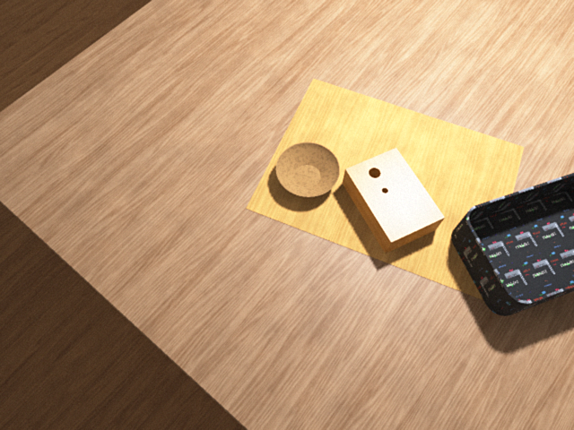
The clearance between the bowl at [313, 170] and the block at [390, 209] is 0.7 centimeters.
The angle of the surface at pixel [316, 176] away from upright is 88 deg.
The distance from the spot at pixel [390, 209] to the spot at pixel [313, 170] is 16.4 centimeters.
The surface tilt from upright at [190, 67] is 90 deg.
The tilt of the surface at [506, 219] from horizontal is 0 deg.
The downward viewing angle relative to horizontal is 64 deg.
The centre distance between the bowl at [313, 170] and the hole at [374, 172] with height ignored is 11.4 centimeters.
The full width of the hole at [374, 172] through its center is 2.1 centimeters.
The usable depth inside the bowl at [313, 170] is 2.6 centimeters.
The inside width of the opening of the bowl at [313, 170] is 11.0 centimeters.
